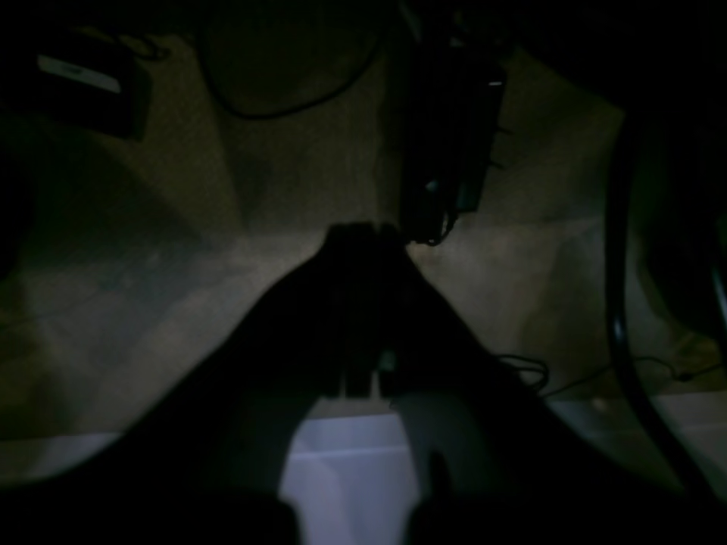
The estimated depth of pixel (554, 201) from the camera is 693 millimeters.
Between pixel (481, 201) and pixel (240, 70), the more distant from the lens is pixel (481, 201).
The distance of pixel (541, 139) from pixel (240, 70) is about 439 millimeters.
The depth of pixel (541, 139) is 622 millimeters.
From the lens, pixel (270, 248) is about 700 millimeters away.
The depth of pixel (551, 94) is 580 millimeters.
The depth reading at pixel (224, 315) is 790 millimeters.
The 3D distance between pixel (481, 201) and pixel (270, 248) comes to 361 millimeters.
